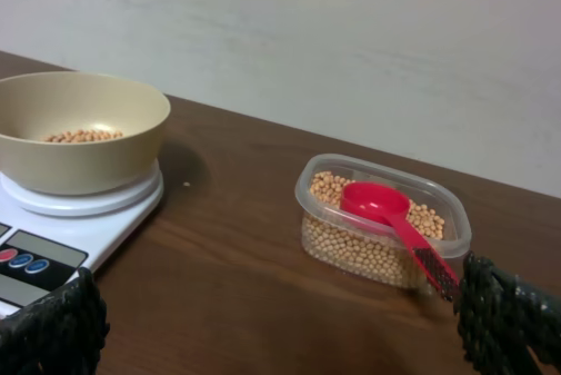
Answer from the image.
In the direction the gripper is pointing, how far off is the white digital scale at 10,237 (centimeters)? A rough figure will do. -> 17 centimeters.
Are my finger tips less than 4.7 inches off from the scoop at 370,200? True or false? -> False.
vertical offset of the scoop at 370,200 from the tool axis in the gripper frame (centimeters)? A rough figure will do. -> Down 10 centimeters.
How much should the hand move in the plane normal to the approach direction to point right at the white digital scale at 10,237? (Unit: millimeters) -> Left 210 millimeters, down 95 millimeters.
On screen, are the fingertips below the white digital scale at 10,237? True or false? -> True.
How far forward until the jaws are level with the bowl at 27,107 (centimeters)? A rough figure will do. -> 28 centimeters.
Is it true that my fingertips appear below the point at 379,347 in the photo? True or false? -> False.
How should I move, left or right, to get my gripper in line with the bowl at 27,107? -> Left.
